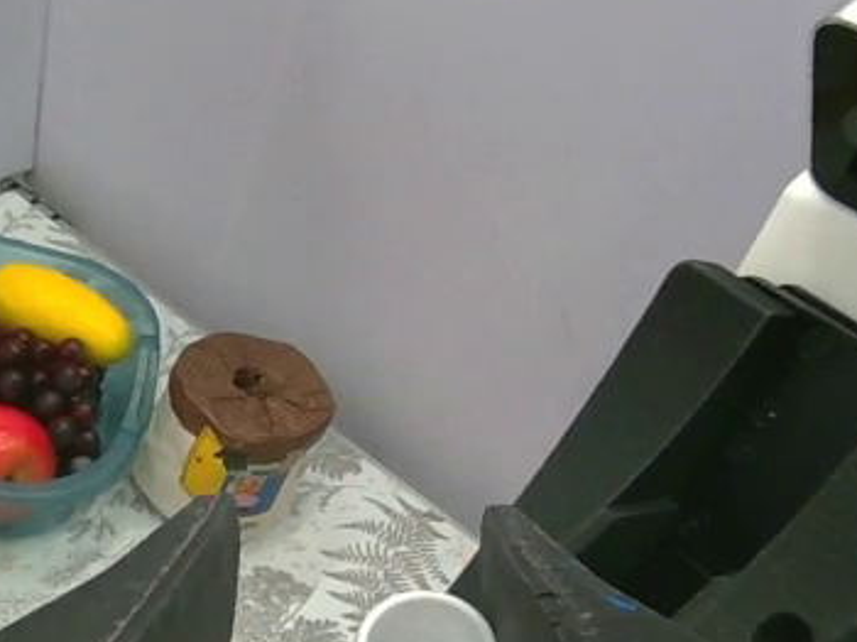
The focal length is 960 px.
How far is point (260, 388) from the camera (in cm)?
67.5
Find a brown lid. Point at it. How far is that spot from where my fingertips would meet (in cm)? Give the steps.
Where the fingertips would meet: at (356, 522), depth ≈ 14.9 cm
Brown lid: at (246, 385), depth ≈ 67.5 cm
Ahead = object depth - fingertip depth = 67.5 - 14.9 = 52.6 cm
Right of the fingertips ≈ -8.2 cm
Down from the fingertips ≈ -3.2 cm
Distance = √(ahead² + right² + down²) = √(52.6² + (-8.2)² + (-3.2)²) = 53.3 cm
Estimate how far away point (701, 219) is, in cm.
61.6
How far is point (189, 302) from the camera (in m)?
0.91
